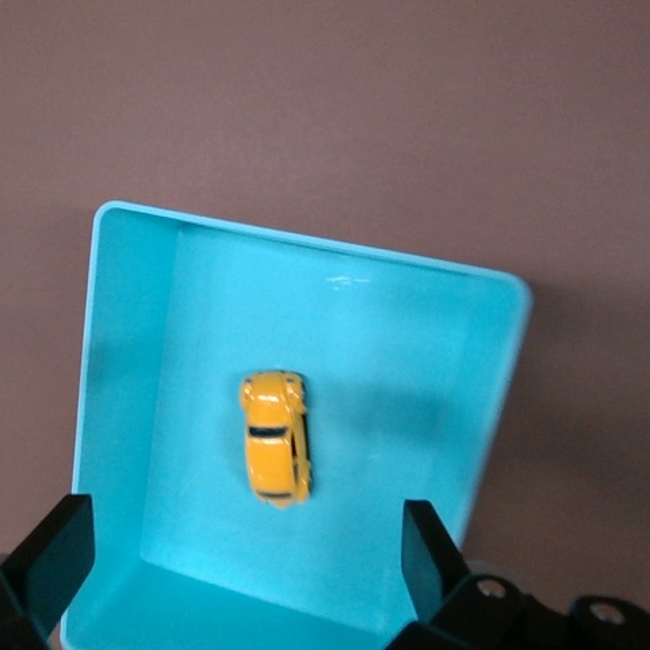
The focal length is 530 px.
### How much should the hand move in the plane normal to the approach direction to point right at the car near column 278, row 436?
Right: 0.7 cm and down: 3.4 cm

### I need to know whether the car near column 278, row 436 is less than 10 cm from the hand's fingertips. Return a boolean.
False

